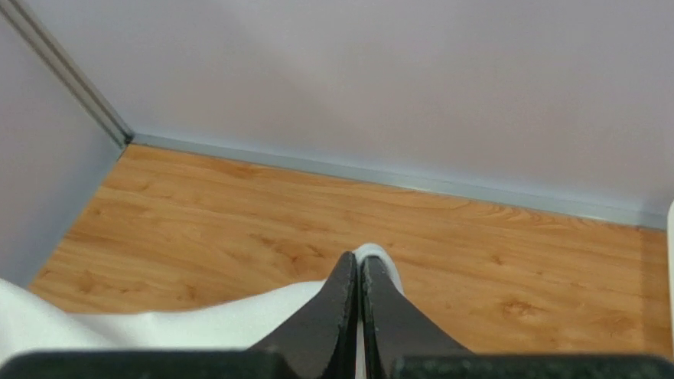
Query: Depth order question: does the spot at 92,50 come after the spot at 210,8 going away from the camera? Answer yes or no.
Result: Yes.
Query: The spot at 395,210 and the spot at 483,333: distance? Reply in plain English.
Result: Straight-line distance, the spot at 395,210 to the spot at 483,333: 22.3 cm.
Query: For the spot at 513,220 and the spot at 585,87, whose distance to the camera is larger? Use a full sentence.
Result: Seen from the camera, of the spot at 513,220 and the spot at 585,87 the further one is the spot at 513,220.
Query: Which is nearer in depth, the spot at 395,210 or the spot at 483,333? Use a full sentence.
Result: Between the spot at 483,333 and the spot at 395,210, the nearer to the camera turns out to be the spot at 483,333.
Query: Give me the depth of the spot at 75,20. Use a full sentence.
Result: The distance from the camera to the spot at 75,20 comes out to 74.6 cm.
